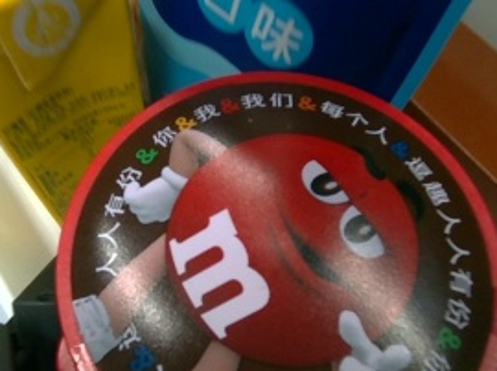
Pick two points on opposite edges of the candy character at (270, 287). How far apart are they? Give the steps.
Real size: about 3.7 cm
Edge pixels: (112, 282), (410, 292)
Size in pixels = sqrt((410 - 112)^2 + (292 - 282)^2) = 298 px
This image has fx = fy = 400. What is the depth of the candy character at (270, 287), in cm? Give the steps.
Depth = focal length * real size / size in pixels = 400 * 3.7 / 298 = 5.0 cm
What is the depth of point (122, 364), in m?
0.047
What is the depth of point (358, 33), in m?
0.071
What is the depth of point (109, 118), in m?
0.117
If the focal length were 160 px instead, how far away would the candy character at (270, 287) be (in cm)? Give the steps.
Depth = focal length * real size / size in pixels = 160 * 3.7 / 298 = 2.0 cm
